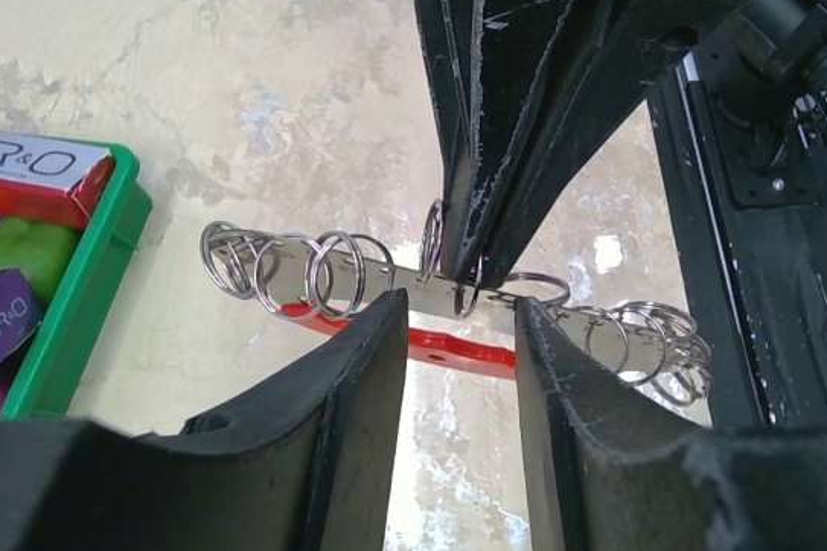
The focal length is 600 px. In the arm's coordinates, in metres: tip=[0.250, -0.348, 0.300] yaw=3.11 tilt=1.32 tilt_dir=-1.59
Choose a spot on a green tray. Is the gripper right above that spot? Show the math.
Green tray: at (58, 355)
Going straight down, the gripper lands at: (489, 437)
Gap right in the image ≈ -0.284 m
Gap up in the image ≈ 0.046 m
Image right, in the arm's axes = (cos(yaw), sin(yaw)) = (cos(3.11), sin(3.11)) = (-1.000, 0.032)
Image up, in the arm's axes = (-sin(yaw), cos(yaw)) = (-0.032, -1.000)
Move = gap right × image right + gap up × image up = -0.284 × (-1.000, 0.032) + 0.046 × (-0.032, -1.000) = (0.283, -0.055) m
Target = tip + move = (0.250, -0.348) + (0.283, -0.055) = (0.533, -0.403) m
Distance to move = √(0.283² + (-0.055)²) = 0.288 m
Lined up (within 0.02 m)? 0.288 ≥ 0.02, so no
